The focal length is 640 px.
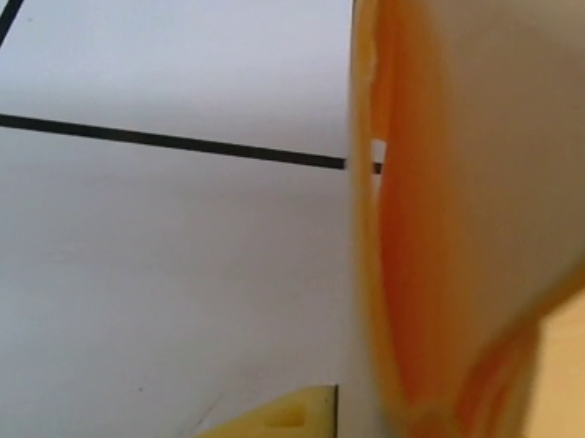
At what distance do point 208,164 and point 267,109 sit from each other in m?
0.03

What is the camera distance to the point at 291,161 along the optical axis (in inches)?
6.53

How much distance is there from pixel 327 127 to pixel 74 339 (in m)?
0.08

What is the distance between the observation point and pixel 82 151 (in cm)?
16.0

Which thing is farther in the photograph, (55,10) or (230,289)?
(55,10)

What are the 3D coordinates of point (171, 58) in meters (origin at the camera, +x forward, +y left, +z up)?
(0.180, 0.034, 0.045)

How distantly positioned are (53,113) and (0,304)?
0.05 metres

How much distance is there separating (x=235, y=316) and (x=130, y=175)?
1.76 inches

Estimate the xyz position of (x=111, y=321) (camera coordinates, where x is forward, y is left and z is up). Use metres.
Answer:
(0.138, 0.037, -0.021)

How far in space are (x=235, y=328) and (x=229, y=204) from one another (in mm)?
32

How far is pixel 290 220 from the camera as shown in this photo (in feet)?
0.51

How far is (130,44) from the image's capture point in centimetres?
18.2

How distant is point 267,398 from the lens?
0.436 ft

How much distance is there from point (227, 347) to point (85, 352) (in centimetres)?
2.8

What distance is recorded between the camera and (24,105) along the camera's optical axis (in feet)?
0.54

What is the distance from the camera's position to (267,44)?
7.41 inches

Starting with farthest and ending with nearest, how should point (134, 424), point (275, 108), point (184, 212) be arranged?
1. point (275, 108)
2. point (184, 212)
3. point (134, 424)

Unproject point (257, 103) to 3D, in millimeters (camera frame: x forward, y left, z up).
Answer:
(175, 9, 32)

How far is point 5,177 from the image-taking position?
6.07 inches

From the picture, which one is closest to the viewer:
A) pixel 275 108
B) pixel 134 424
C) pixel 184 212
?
pixel 134 424

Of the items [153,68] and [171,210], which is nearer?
[171,210]

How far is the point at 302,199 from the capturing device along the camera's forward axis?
6.29 inches

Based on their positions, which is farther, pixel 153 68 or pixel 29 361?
pixel 153 68
